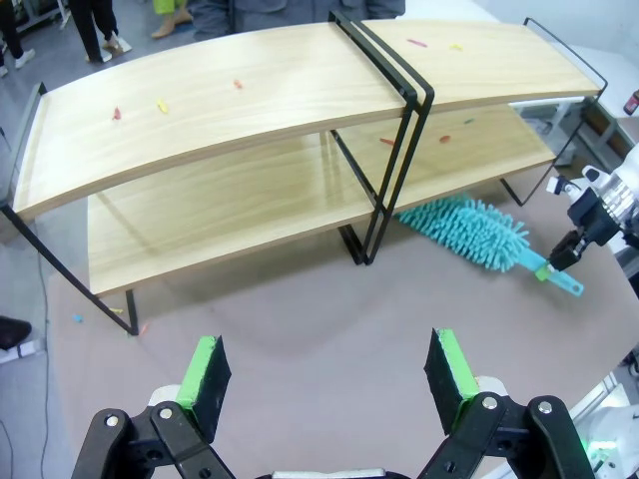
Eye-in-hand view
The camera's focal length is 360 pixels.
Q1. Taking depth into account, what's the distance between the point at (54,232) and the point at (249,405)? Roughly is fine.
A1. ~1498 millimetres

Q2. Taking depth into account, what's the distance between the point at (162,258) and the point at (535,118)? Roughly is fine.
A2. ~1786 millimetres

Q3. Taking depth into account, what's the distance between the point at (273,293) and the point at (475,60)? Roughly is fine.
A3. ~470 millimetres

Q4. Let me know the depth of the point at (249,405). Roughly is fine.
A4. ~501 millimetres

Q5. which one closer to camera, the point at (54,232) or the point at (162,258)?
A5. The point at (162,258)

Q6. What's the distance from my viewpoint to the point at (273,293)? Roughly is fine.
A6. ~593 millimetres

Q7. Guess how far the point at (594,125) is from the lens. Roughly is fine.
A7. ~2095 millimetres

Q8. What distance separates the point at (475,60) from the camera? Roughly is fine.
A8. ~405 millimetres

